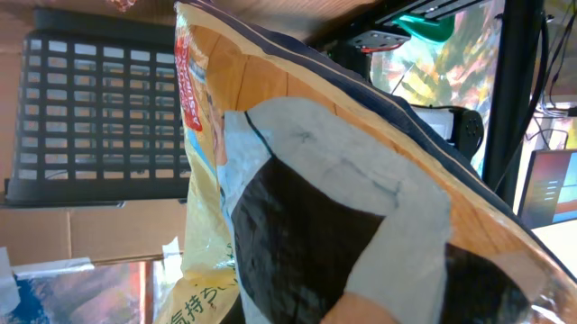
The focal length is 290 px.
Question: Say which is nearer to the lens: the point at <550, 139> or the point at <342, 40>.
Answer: the point at <342, 40>

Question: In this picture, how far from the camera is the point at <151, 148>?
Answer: about 45.3 cm

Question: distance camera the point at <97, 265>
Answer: about 87.5 cm

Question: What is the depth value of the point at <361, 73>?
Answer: about 43.3 cm

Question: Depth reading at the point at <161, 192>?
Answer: about 45.4 cm

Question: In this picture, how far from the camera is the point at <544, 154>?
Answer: about 121.5 cm

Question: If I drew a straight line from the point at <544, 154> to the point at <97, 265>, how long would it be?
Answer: about 172.1 cm

